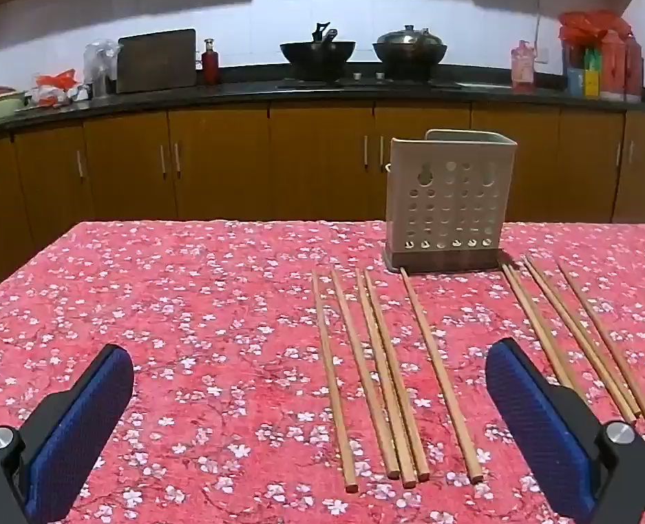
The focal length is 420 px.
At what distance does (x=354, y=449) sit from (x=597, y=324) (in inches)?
10.44

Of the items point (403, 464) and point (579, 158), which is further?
point (579, 158)

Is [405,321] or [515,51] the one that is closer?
[405,321]

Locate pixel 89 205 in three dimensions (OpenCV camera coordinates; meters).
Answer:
(-0.971, -0.220, 1.577)

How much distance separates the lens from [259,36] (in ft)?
6.018

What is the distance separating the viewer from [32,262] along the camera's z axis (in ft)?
1.526

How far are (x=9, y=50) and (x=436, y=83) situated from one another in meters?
2.356

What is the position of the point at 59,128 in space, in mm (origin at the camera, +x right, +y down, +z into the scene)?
(-1072, -523, 1428)

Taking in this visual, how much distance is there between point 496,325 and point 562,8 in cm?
234.6

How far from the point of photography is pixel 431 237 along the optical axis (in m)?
0.445

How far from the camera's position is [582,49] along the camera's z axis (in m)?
1.762

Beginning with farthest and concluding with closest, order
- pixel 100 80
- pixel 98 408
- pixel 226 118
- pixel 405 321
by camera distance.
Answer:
pixel 100 80
pixel 226 118
pixel 405 321
pixel 98 408

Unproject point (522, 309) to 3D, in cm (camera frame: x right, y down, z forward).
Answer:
(19.3, 4.9, 37.8)

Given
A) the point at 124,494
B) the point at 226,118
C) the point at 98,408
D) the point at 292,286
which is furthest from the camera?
the point at 226,118

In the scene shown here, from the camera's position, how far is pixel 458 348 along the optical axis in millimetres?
334

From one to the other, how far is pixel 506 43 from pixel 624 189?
968 millimetres

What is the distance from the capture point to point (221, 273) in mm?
457

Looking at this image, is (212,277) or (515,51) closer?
(212,277)

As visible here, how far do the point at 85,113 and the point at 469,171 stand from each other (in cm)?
156.0

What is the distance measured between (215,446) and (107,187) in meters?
1.586

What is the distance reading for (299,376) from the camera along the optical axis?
0.309 m

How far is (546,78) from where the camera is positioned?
1929 millimetres

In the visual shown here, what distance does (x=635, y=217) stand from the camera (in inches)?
66.95
